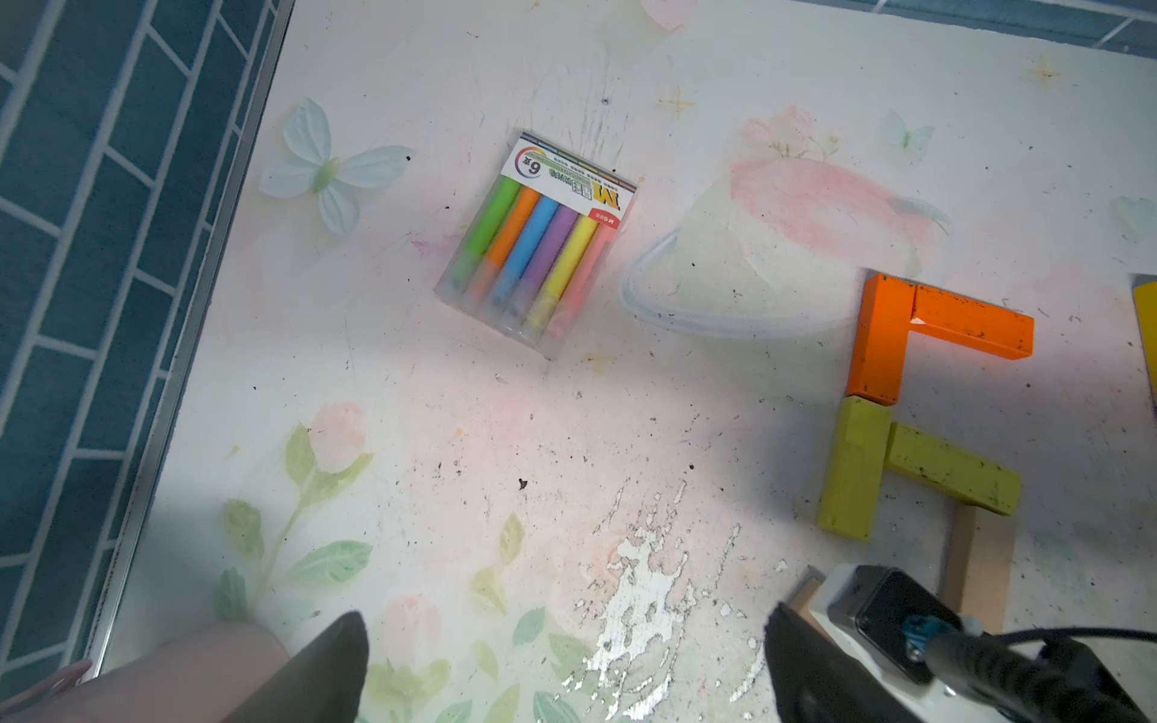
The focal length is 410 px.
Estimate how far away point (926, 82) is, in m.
0.355
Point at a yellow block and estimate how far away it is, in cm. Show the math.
Pixel: (970, 478)
Edge pixels: (887, 443), (1018, 498)
Span in the image = sqrt((1018 - 887)**2 + (498 - 443)**2) = 142 px
Actual span ~ 9.5 cm
Depth = focal length * actual span / span in the image = 410 * 9.5 / 142 = 27.4 cm
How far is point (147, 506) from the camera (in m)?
0.290
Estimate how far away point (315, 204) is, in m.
0.323
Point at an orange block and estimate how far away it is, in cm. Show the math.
Pixel: (978, 325)
Edge pixels: (913, 306), (1033, 341)
Span in the image = sqrt((1033 - 913)**2 + (341 - 306)**2) = 125 px
Actual span ~ 9.1 cm
Depth = focal length * actual span / span in the image = 410 * 9.1 / 125 = 29.8 cm
